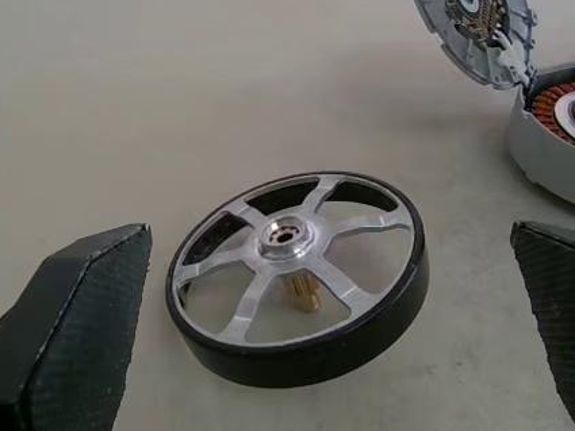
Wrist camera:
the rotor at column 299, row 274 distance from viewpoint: 163 millimeters
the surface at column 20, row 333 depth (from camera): 62 millimeters
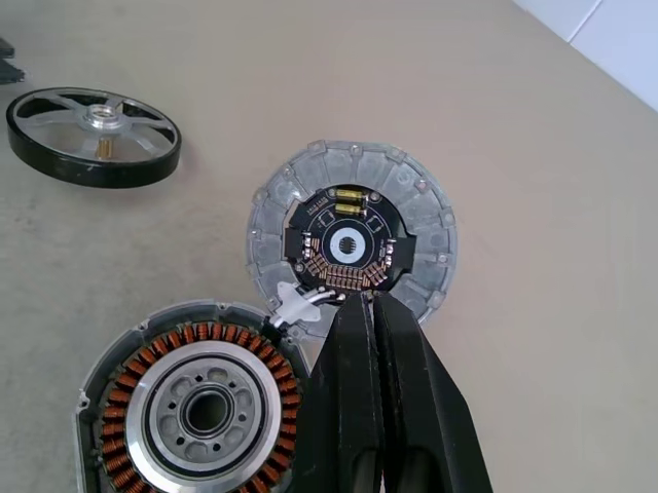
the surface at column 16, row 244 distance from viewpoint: 201 millimeters
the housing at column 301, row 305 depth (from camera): 178 millimeters
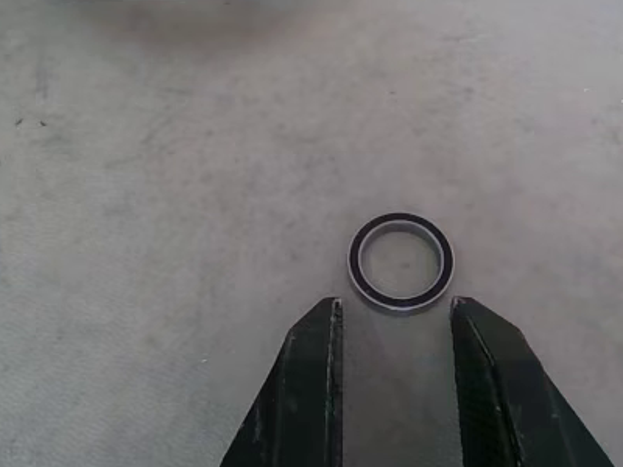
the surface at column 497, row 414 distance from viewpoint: 72 millimeters
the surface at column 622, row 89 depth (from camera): 137 millimeters
